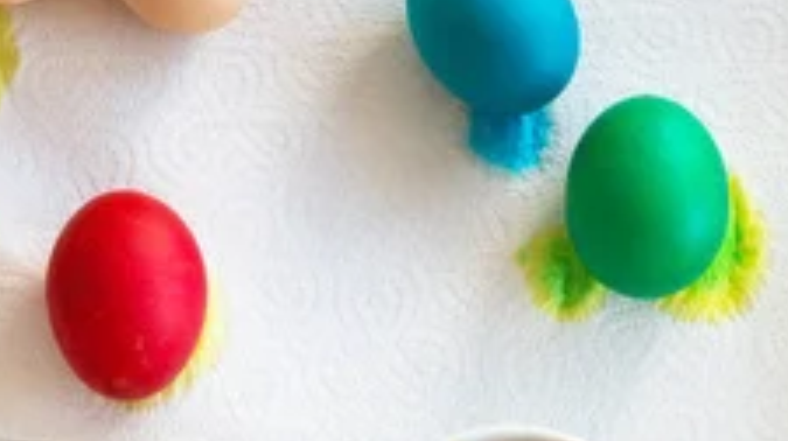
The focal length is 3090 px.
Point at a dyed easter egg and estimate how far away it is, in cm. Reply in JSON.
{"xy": [127, 295], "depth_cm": 78.5}
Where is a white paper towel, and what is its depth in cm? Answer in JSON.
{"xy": [355, 131], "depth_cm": 83.5}
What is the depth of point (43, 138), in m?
0.832
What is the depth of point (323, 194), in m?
0.828
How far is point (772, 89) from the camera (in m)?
0.842
